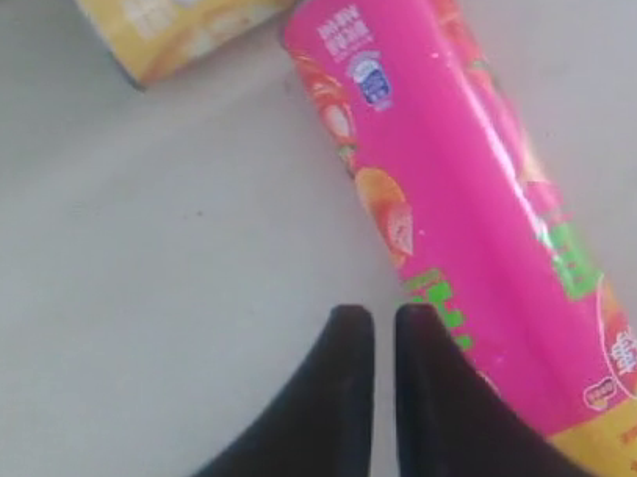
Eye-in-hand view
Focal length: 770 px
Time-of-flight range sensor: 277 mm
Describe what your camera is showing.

A bright pink tube with colourful printing lies on a pale surface near part of a yellowish package, with the dark tips of my gripper at the bottom of the view.

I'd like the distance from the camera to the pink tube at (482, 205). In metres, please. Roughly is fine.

0.25 m

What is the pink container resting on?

The pink container is resting on a pale grey surface.

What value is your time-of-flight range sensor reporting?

My time-of-flight range sensor is reporting 277 mm.

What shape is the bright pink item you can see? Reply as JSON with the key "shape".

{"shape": "cylinder"}

